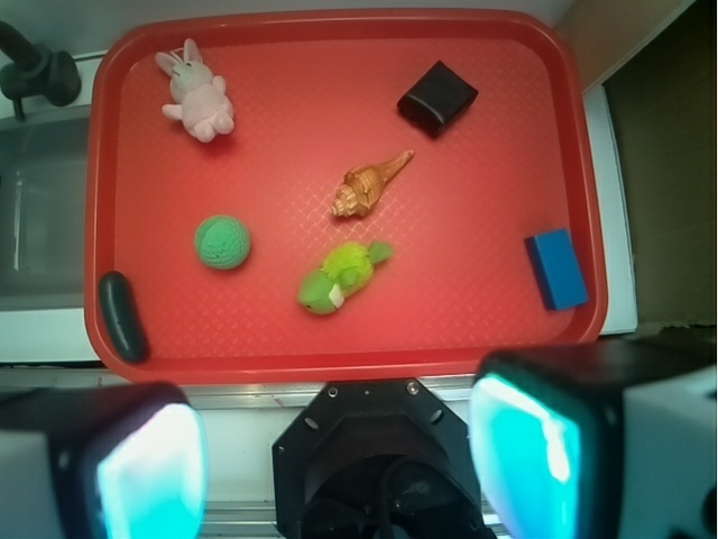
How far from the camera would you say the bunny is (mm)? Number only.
273
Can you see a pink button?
No.
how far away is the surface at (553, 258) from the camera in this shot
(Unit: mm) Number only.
284
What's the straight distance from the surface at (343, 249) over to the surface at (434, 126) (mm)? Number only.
126
